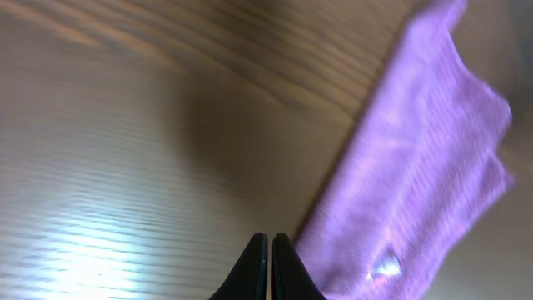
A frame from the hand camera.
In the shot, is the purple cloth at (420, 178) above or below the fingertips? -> In the shot, the purple cloth at (420, 178) is above the fingertips.
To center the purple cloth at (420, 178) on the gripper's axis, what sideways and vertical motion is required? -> The gripper should go 16.1 cm to the right and 8.0 cm down.
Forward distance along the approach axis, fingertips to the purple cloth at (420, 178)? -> Looks like 17.2 cm.
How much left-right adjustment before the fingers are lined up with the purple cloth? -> From here, 16.1 cm to the right.
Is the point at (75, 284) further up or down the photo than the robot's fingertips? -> In the photo, the point at (75, 284) appears further down.
